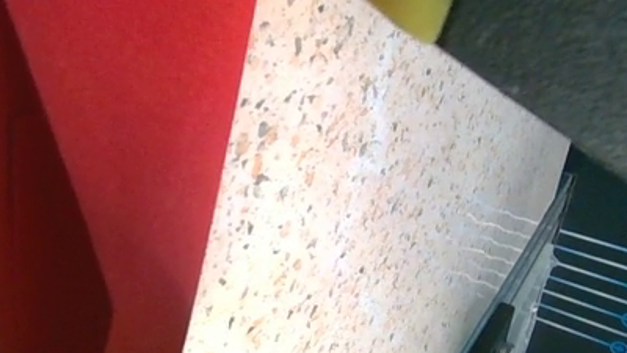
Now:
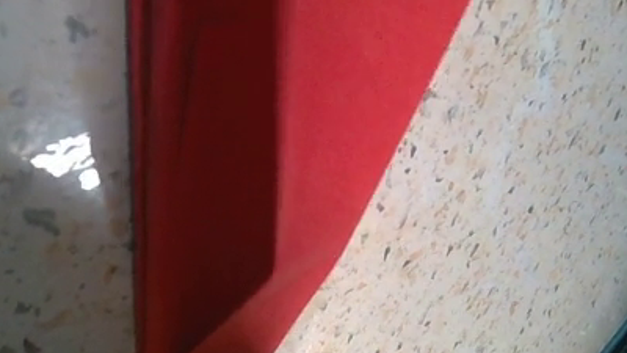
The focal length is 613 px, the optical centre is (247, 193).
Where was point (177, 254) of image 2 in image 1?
[26, 346]
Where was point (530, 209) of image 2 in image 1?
[361, 270]
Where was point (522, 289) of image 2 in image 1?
[360, 341]
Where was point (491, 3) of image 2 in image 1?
[312, 98]
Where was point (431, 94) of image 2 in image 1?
[264, 178]
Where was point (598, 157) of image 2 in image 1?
[417, 219]
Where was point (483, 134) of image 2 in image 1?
[313, 208]
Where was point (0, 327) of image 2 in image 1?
out of view
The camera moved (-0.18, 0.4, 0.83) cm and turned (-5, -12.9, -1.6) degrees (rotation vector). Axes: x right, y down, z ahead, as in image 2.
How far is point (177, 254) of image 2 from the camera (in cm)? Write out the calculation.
Same point in image 1: (26, 346)
Lens distortion: small
Without the rotation = (26, 346) rotated by (5, 12.9, 1.6) degrees = (172, 280)
Disparity in y = 280 - 254 = 26 px
Pixels from centre = 280 - 193 = 87 px
Depth = (focal length × move down - pixels from centre × move ahead) / disparity = (613 × 0.4 - 87 × 0.83) / 26 = (245.2 - 72.21) / 26 = 172.99 / 26 = 6.7 cm
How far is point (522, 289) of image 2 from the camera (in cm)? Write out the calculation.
Same point in image 1: (360, 341)
Lens distortion: small
Without the rotation = (360, 341) rotated by (5, 12.9, 1.6) degrees = (504, 299)
Disparity in x = 504 - 522 = -18 px
Pixels from centre = 504 - 247 = 257 px
Depth = (focal length × move right - pixels from centre × move ahead) / disparity = (613 × (-0.18) - 257 × 0.83) / (-18) = (-110.34 - 213.31) / (-18) = -323.65 / (-18) = 18.0 cm
